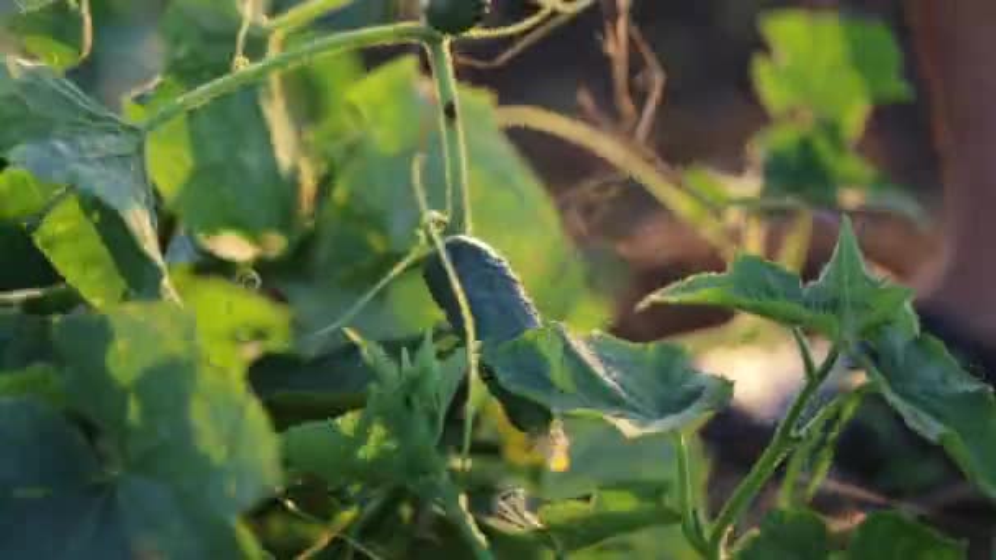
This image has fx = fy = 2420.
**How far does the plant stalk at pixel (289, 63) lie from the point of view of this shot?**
101.8 centimeters

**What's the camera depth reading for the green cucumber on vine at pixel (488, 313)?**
102.8 centimeters

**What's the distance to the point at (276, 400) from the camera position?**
104.6 centimeters

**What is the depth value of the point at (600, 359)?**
98.6 centimeters

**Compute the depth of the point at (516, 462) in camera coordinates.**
111.1 centimeters

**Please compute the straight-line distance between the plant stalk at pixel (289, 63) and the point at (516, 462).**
22.0 centimeters

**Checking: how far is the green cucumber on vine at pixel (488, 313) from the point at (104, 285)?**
16.2 centimeters

